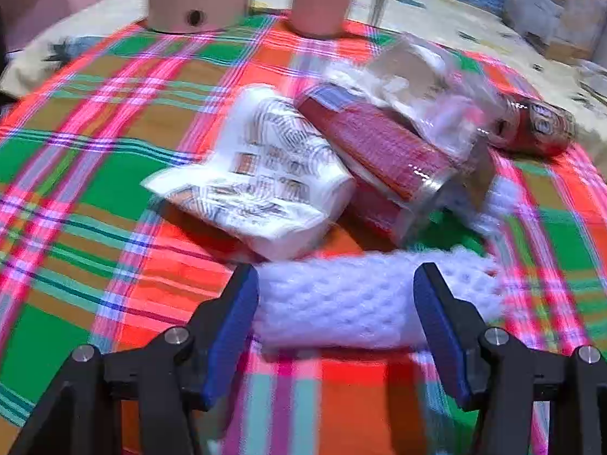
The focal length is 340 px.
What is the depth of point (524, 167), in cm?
25.7
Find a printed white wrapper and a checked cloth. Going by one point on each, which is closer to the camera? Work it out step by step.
Printed white wrapper: at (274, 183), depth ≈ 15.3 cm
Checked cloth: at (337, 446), depth ≈ 9.4 cm
Compare the depths: 9.4 < 15.3
Closer to the camera: checked cloth
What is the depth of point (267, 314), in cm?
11.3
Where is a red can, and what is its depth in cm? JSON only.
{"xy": [534, 126], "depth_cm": 24.3}
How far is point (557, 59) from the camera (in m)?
1.114
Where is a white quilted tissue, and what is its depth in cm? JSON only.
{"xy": [346, 301], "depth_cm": 11.6}
